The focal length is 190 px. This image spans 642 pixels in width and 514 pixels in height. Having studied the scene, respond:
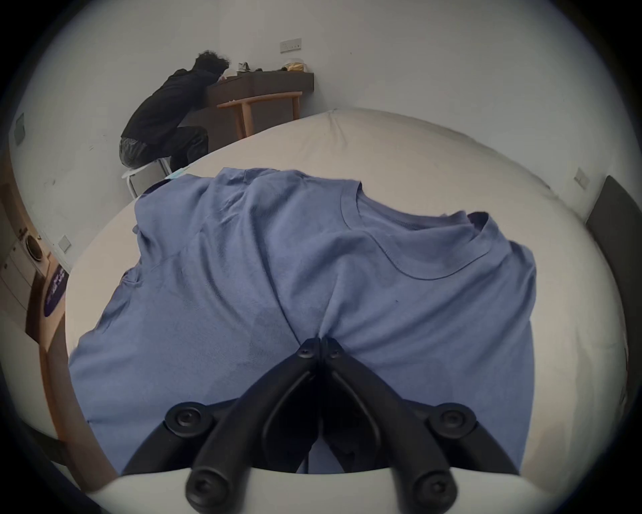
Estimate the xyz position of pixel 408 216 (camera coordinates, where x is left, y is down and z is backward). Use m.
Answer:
(-0.096, -0.046, -0.193)

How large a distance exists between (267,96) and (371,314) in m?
0.930

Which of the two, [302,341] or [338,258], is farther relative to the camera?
[338,258]

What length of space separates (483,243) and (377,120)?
0.724 m

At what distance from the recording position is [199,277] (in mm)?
142

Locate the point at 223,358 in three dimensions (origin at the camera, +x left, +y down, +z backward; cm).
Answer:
(6.6, 6.8, -10.6)

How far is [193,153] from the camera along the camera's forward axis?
2.943ft

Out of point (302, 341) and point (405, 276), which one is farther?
point (405, 276)

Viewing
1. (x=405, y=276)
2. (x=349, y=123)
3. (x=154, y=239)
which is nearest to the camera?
(x=405, y=276)

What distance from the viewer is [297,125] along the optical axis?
0.522 meters

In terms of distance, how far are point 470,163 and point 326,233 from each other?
1.803 ft

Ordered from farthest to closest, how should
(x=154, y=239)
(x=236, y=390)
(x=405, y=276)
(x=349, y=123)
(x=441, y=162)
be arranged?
(x=349, y=123) > (x=441, y=162) > (x=154, y=239) > (x=405, y=276) > (x=236, y=390)

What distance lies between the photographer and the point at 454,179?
292 mm

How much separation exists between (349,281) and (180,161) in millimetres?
1387

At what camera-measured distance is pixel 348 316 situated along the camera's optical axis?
12.5 cm

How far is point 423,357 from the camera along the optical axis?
0.107 meters

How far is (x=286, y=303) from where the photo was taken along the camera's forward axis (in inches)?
5.18

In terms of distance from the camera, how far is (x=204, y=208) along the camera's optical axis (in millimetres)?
201

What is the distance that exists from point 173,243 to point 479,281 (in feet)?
1.030

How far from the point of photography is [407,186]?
0.830 feet

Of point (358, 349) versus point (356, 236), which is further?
point (356, 236)

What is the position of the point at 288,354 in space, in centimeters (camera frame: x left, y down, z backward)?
(2.1, 6.1, -11.0)

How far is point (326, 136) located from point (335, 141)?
0.171 ft
